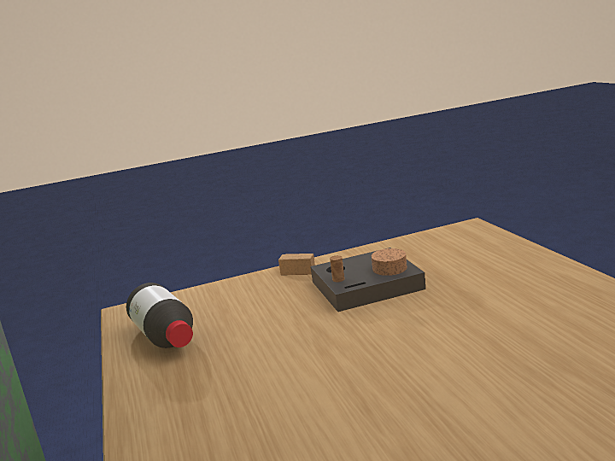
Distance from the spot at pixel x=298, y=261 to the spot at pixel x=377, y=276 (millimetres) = 148
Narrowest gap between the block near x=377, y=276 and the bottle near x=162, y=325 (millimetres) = 185
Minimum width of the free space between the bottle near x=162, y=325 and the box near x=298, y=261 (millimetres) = 181
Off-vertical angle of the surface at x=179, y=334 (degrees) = 0
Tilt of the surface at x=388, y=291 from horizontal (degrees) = 90
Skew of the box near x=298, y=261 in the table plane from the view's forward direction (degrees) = 74
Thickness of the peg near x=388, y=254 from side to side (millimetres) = 48
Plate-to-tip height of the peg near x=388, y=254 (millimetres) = 21
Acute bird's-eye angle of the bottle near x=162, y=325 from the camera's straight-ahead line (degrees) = 30
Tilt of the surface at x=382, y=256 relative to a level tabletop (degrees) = 1
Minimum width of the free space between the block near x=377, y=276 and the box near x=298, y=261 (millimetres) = 27
